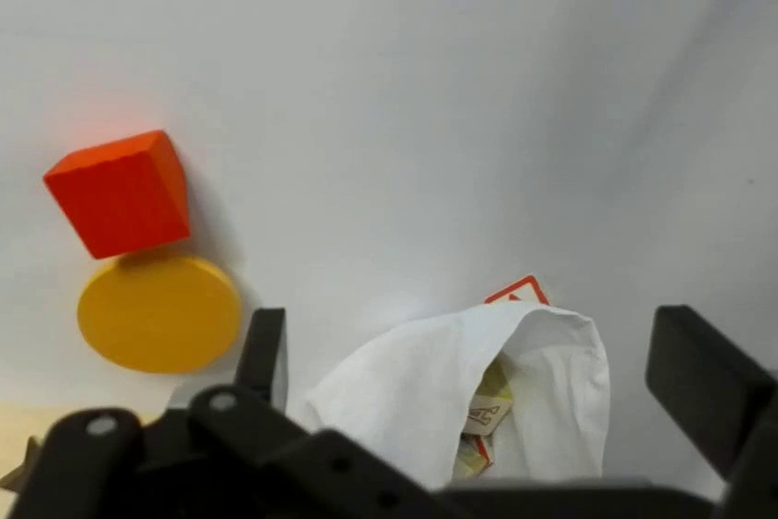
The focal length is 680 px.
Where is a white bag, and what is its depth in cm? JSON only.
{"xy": [391, 398], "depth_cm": 29.2}
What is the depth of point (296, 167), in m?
0.29
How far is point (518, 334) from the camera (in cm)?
30.7
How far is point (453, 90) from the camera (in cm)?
27.3
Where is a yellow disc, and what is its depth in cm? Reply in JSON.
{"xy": [160, 301], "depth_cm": 29.8}
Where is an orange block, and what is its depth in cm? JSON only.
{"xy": [115, 183], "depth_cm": 24.7}
